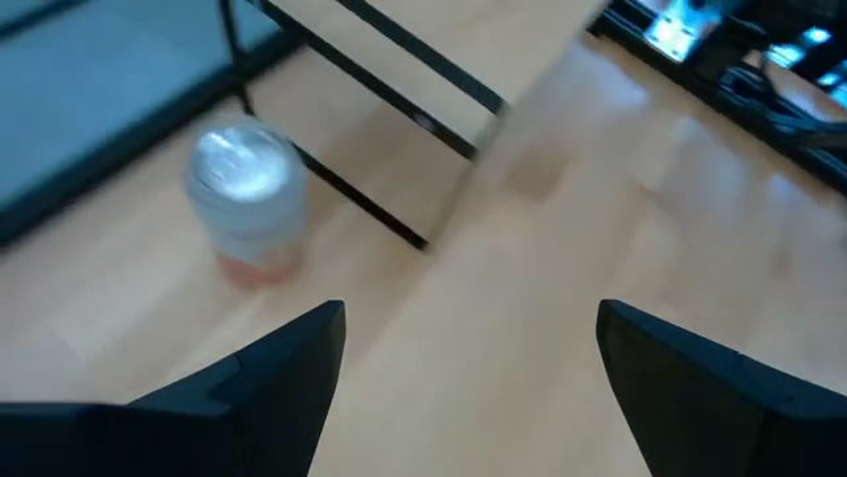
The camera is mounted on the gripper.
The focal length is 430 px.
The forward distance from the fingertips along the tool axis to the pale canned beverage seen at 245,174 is 131 millimetres.
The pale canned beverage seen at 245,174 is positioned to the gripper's left.
